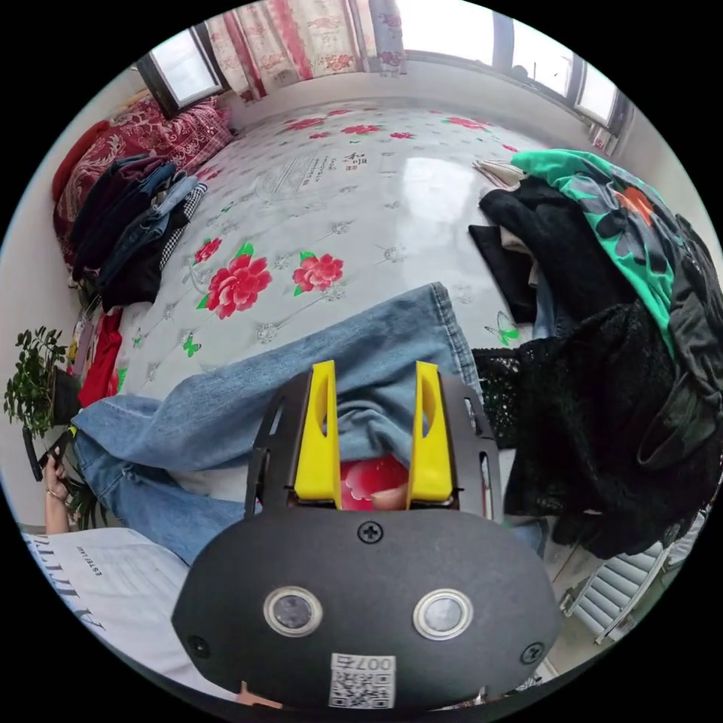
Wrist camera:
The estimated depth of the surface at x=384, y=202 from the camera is 0.340 m.
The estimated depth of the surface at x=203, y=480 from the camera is 0.247 m.
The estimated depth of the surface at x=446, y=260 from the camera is 0.294 m.
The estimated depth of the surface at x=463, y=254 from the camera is 0.294 m.
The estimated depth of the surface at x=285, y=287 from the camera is 0.309 m.
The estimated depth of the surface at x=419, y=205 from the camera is 0.332 m.
